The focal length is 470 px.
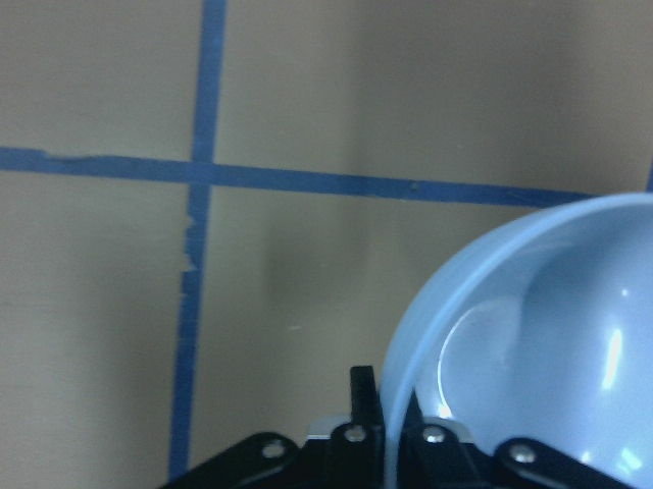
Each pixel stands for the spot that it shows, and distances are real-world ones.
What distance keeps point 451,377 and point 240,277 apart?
0.103 meters

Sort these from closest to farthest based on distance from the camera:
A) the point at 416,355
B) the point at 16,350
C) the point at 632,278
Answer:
the point at 416,355 < the point at 632,278 < the point at 16,350

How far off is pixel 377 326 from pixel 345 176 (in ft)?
0.257

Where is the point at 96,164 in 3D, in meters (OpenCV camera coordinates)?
(-0.097, -0.034, 0.196)

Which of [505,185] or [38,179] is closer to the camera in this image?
[38,179]

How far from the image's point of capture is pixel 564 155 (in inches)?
10.52

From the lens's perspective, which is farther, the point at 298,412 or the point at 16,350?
the point at 298,412

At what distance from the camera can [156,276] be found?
20.9 centimetres

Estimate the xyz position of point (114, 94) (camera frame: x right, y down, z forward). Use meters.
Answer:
(-0.088, -0.063, 0.195)

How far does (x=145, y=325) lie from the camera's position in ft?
0.690

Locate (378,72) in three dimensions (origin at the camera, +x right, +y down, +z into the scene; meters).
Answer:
(0.023, -0.084, 0.227)

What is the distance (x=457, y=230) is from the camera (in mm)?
251

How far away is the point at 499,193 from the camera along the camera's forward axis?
0.840 ft

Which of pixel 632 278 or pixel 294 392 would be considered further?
pixel 294 392

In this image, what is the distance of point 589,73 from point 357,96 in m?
0.141

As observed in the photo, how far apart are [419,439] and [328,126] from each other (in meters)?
0.152

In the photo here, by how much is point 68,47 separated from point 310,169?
4.34 inches

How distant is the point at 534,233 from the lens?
0.474 ft

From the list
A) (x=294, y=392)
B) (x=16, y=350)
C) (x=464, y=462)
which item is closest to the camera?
(x=464, y=462)

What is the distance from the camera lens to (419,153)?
0.785ft

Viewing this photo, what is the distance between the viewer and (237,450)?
108 mm

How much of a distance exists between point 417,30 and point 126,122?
14.3 centimetres

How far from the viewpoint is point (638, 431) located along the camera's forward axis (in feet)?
0.570
